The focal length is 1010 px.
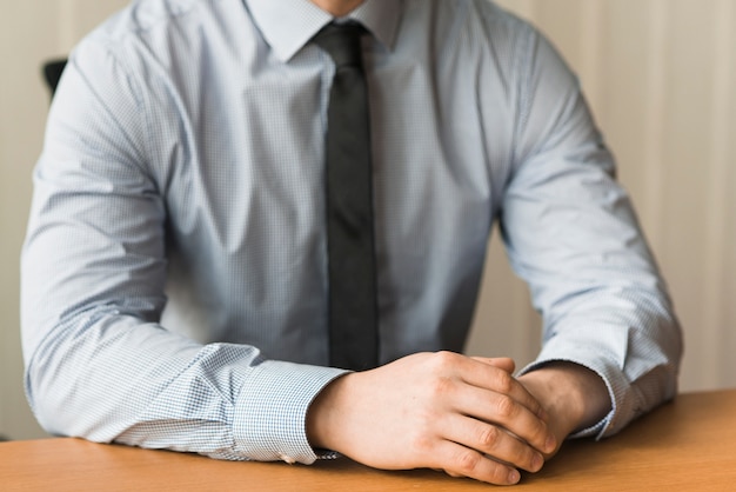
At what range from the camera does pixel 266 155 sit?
144 cm

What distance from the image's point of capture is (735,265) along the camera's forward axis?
273cm

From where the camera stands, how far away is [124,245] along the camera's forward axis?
4.20ft

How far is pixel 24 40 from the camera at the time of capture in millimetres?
2025

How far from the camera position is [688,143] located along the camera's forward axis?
8.73 feet

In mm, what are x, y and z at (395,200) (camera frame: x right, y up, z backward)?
(41, 68, -1513)

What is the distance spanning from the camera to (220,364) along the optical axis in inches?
43.1

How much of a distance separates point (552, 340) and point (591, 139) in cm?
42

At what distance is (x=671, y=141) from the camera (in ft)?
8.68

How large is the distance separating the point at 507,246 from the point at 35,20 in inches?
42.7

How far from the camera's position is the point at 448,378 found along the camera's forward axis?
39.9 inches

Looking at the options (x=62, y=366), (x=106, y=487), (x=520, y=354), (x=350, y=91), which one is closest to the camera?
(x=106, y=487)

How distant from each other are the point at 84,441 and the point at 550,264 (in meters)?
0.71

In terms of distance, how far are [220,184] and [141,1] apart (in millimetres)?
316

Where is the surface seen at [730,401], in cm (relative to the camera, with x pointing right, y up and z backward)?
(45, -19, -124)

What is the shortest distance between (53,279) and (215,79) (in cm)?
39

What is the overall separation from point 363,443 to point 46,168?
624 mm

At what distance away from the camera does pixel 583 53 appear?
2.53m

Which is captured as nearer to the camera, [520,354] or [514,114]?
[514,114]

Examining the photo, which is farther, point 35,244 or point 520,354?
point 520,354

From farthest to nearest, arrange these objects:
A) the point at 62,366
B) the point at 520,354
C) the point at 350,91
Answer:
the point at 520,354
the point at 350,91
the point at 62,366

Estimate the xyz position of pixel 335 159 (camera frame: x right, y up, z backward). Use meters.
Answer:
(-0.05, 0.12, -1.43)

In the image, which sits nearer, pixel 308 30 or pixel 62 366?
pixel 62 366
